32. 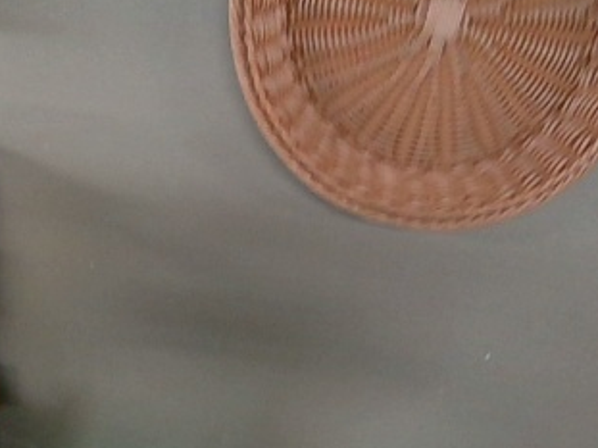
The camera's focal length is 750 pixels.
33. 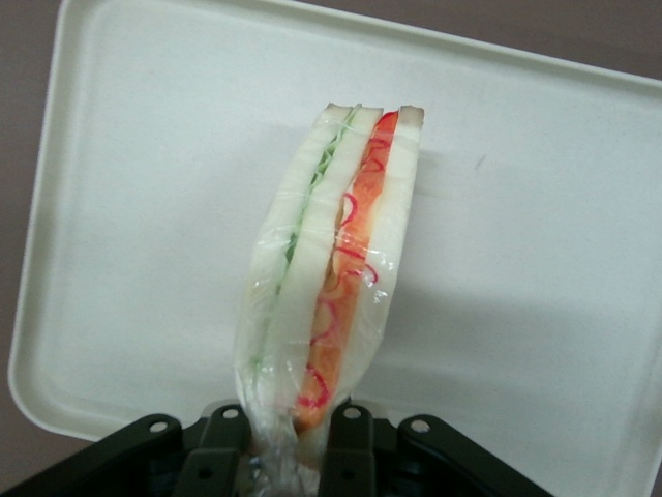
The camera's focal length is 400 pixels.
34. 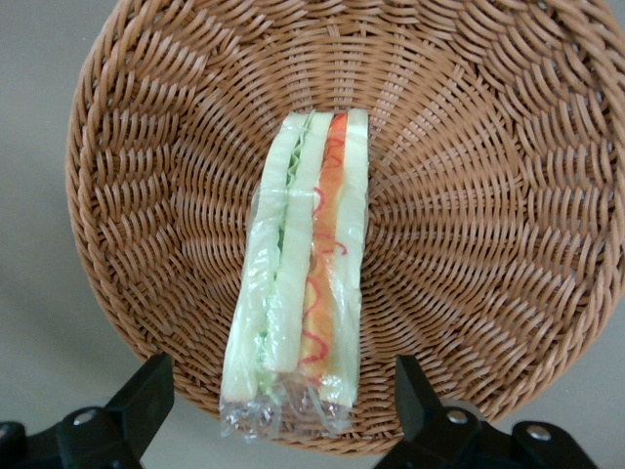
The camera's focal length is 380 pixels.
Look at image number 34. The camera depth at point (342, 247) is 16.0cm.
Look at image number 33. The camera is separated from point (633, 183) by 21.5cm.
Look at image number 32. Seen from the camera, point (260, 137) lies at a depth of 60.9cm.
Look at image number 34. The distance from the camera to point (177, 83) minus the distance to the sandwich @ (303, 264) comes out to 6.1cm.
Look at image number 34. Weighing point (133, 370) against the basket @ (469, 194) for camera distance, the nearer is the basket @ (469, 194).
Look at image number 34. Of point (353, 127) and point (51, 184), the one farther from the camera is point (51, 184).
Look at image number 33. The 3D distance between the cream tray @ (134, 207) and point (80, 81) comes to 7.5cm.
